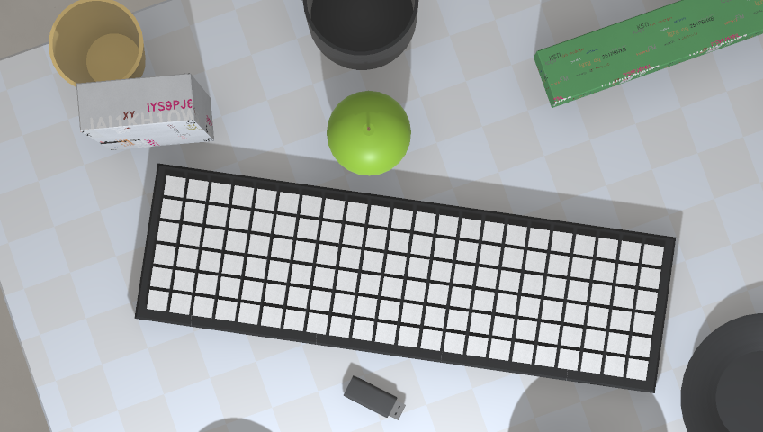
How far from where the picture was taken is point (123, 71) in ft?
5.425

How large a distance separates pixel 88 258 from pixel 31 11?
2.718ft

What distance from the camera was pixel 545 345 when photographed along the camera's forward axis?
5.352 feet

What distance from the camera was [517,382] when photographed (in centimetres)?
164.4

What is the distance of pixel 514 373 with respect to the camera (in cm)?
163.2

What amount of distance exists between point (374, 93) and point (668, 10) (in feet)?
0.819

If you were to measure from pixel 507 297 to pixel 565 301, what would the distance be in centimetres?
4.8

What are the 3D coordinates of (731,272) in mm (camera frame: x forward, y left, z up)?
(1648, -292, -47)

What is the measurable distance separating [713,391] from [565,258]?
16.6cm

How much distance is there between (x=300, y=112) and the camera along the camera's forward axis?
5.432 ft

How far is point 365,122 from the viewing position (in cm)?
159.1

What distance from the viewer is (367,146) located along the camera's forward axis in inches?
62.66

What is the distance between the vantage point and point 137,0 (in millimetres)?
2407

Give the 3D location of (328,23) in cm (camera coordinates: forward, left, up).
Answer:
(165.5, 4.4, 16.1)
